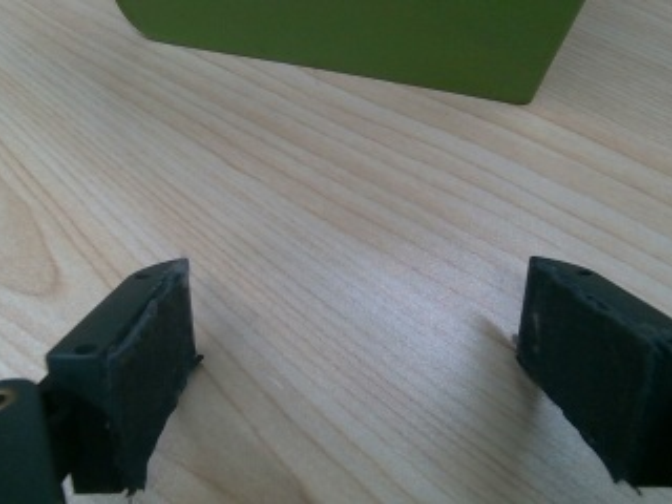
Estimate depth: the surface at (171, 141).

18.0 centimeters

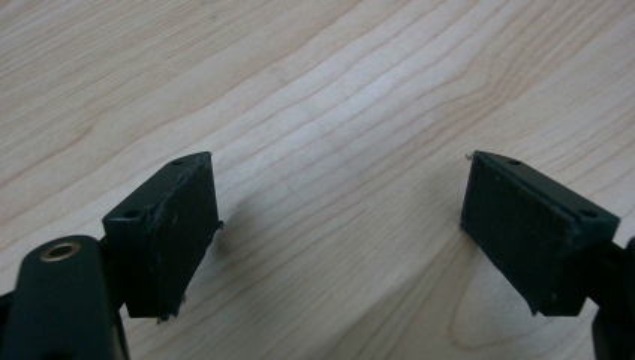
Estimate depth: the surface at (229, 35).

13.8 centimeters

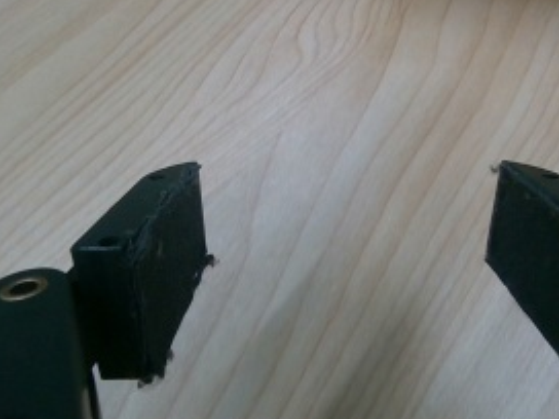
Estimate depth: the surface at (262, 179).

15.3 centimeters

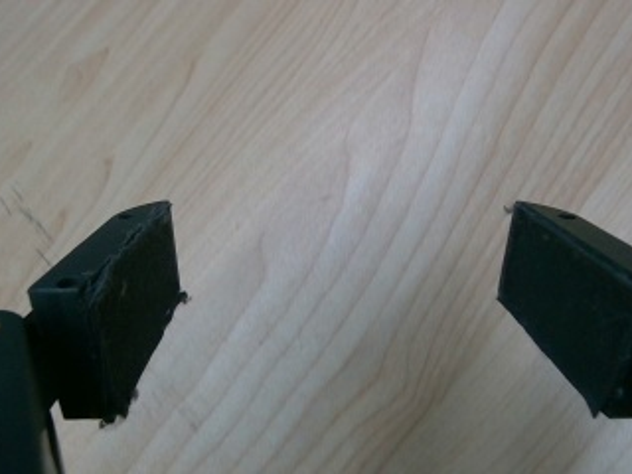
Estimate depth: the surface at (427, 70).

17.3 centimeters

